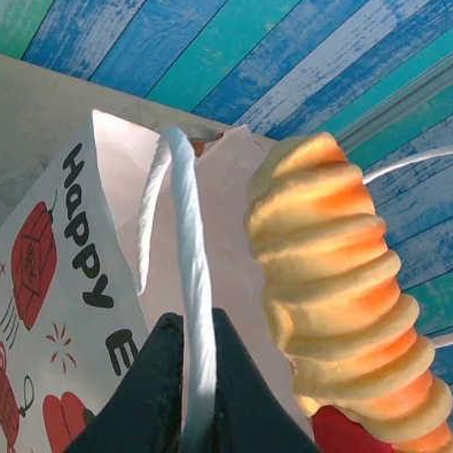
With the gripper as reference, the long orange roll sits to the right.
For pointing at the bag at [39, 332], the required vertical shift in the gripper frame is down.
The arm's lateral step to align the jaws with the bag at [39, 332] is 69 mm to the left.
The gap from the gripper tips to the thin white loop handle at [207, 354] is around 22 mm.
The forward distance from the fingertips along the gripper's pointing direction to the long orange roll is 43 mm.
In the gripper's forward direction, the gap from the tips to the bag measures 78 mm.
